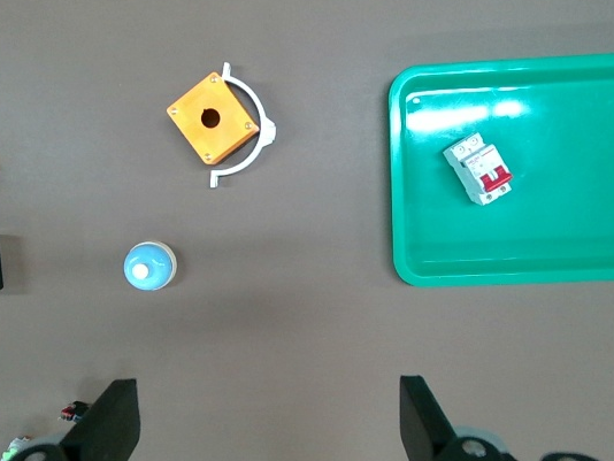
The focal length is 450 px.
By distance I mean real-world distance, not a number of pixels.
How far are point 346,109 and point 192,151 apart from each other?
20.0cm

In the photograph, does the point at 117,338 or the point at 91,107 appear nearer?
the point at 91,107

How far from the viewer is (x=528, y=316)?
0.574 metres

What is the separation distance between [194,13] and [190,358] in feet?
1.457

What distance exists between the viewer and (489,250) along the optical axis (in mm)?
563

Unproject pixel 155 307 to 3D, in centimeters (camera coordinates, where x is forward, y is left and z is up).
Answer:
(59.1, 20.2, -10.3)

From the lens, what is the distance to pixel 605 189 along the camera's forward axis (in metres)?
0.548

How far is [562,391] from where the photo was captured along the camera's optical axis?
1.921ft

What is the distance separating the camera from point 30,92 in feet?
1.830

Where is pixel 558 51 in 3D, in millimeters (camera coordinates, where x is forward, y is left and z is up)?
(529, -300, 214)

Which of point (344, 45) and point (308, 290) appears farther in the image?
point (308, 290)

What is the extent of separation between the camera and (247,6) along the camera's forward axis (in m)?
0.534

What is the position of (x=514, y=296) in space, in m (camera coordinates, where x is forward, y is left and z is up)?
(0.571, -0.264, -0.084)

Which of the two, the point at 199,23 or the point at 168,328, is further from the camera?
the point at 168,328

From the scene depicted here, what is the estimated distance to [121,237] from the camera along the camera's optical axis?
0.580 metres

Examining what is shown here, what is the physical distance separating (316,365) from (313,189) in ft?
0.764

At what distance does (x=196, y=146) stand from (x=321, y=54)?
0.627ft

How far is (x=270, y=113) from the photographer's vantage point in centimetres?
55.1

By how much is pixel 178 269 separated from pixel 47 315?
19.7 cm

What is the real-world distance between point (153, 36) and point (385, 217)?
14.49 inches

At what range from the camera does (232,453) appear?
61.6 cm
